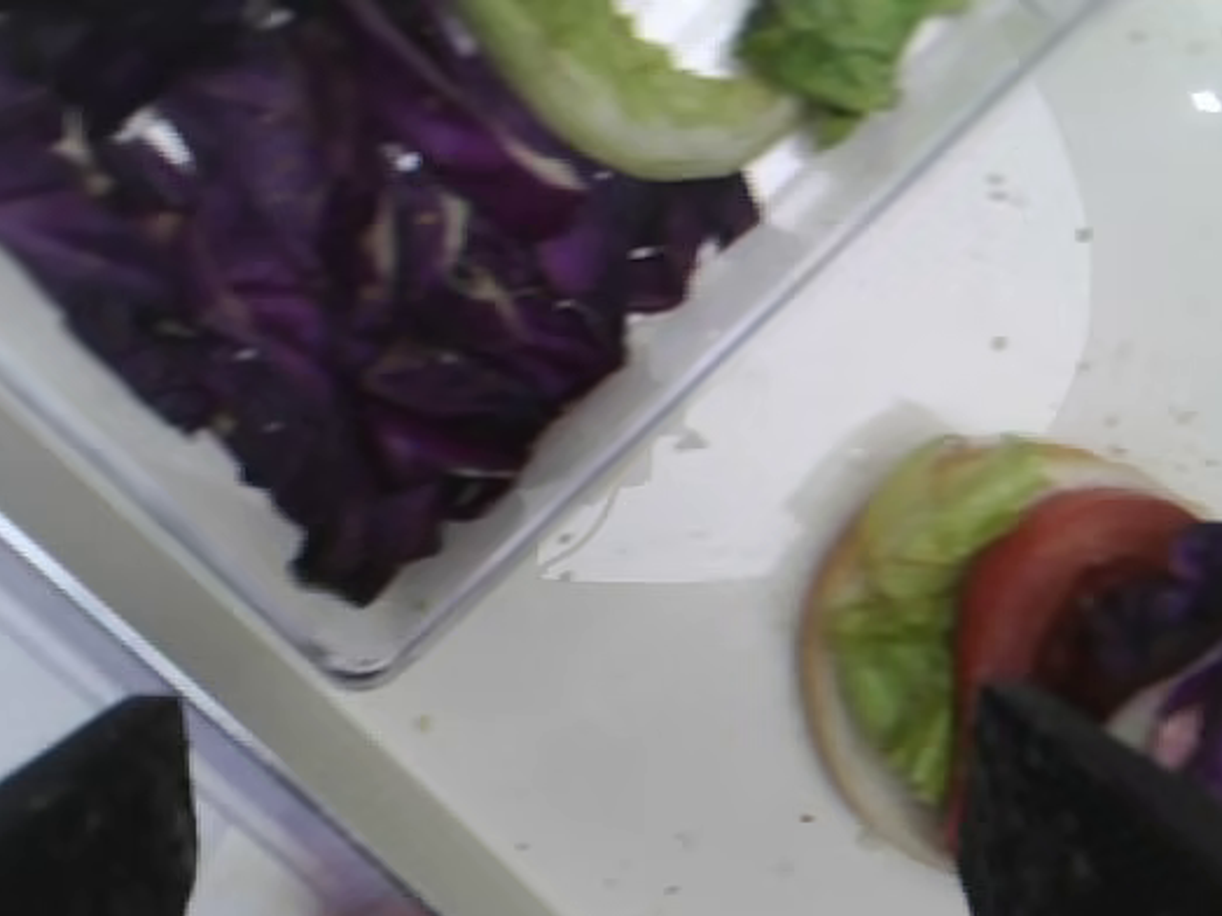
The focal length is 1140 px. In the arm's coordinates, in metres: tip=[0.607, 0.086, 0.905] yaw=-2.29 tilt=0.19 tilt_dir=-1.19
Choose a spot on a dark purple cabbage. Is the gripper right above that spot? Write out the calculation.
Dark purple cabbage: at (307, 227)
Spot straight below the gripper: (522, 531)
Error right in the picture ~ -0.037 m
Error up in the picture ~ 0.059 m
Picture right, in the arm's axes = (cos(yaw), sin(yaw)) = (cos(-2.29), sin(-2.29)) = (-0.659, -0.752)
Picture up, in the arm's axes = (-sin(yaw), cos(yaw)) = (0.752, -0.659)
Move = error right * picture right + error up * picture up = -0.037 * (-0.659, -0.752) + 0.059 * (0.752, -0.659) = (0.069, -0.011) m
New position = tip + move = (0.607, 0.086) + (0.069, -0.011) = (0.676, 0.075) m
Length of the move = sqrt(0.069**2 + (-0.011)**2) = 0.070 m
Lined up (within 0.02 m)? 0.070 >= 0.02, so no
